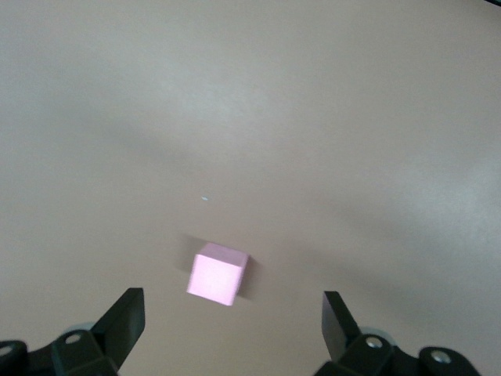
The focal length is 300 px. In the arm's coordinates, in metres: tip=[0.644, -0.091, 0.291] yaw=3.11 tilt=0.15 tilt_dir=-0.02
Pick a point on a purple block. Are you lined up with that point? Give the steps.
Purple block: at (216, 276)
Where the gripper would land: (275, 215)
Error right in the picture ~ -0.079 m
Error up in the picture ~ -0.077 m
Picture right, in the arm's axes = (cos(yaw), sin(yaw)) = (cos(3.11), sin(3.11)) = (-1.000, 0.032)
Picture up, in the arm's axes = (-sin(yaw), cos(yaw)) = (-0.032, -1.000)
Move = error right * picture right + error up * picture up = -0.079 * (-1.000, 0.032) + (-0.077) * (-0.032, -1.000) = (0.081, 0.074) m
Target = tip + move = (0.644, -0.091) + (0.081, 0.074) = (0.725, -0.017) m
Length of the move = sqrt(0.081**2 + 0.074**2) = 0.110 m
Lined up (within 0.02 m)? 0.110 >= 0.02, so no
